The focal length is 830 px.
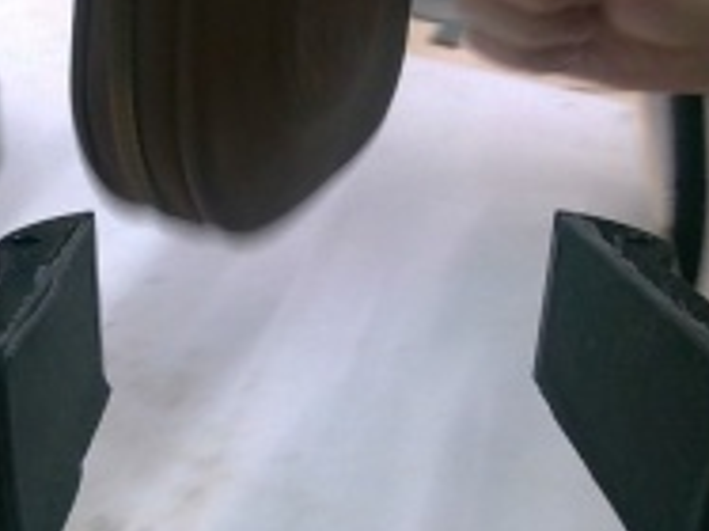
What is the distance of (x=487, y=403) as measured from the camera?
0.940 ft

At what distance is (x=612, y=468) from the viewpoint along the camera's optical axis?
3.72 inches

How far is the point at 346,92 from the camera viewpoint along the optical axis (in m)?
0.195

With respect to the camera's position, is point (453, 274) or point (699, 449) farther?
point (453, 274)

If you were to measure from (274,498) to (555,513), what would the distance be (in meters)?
0.084

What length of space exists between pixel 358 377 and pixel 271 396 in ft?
0.107

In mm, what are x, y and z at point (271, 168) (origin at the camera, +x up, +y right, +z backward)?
(20, -18, -171)

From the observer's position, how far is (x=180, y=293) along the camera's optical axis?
1.001 ft

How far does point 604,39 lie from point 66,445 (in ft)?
0.909

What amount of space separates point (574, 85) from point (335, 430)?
335 millimetres

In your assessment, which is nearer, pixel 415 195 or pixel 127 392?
pixel 127 392

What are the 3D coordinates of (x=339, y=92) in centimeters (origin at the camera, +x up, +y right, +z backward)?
(4.0, -0.4, -19.1)

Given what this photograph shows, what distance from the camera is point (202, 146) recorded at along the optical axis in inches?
5.95

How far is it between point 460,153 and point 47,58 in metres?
0.234

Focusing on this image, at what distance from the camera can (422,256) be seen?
351 millimetres

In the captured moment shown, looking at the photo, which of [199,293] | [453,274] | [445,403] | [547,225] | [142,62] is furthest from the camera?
[547,225]

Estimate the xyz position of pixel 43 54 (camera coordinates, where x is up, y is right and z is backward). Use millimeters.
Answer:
(120, -176, -448)

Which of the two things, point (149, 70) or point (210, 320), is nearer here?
point (149, 70)

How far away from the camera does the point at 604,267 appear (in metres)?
0.096

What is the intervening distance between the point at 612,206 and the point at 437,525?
0.219m

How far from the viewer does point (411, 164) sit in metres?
0.411

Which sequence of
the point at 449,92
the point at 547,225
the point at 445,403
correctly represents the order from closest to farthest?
the point at 445,403
the point at 547,225
the point at 449,92

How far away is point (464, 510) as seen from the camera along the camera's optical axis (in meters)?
0.249
